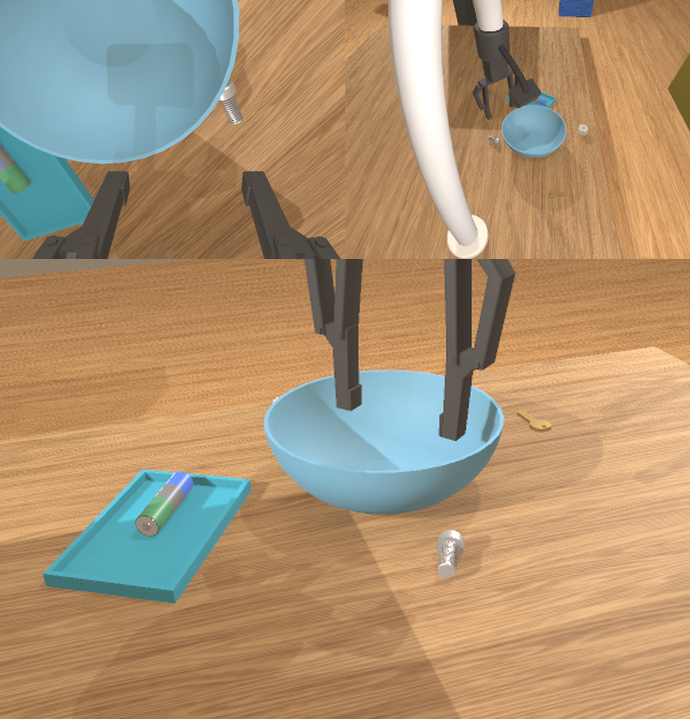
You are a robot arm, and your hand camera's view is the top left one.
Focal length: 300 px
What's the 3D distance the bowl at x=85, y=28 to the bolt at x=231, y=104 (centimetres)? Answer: 13.0 centimetres
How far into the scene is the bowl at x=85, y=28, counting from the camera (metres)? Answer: 0.228 metres
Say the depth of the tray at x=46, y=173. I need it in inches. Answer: 11.8 inches
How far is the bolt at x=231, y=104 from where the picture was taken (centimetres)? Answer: 24.2 centimetres
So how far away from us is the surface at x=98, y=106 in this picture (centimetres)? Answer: 24.3 centimetres
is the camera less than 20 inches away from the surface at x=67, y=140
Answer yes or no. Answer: yes
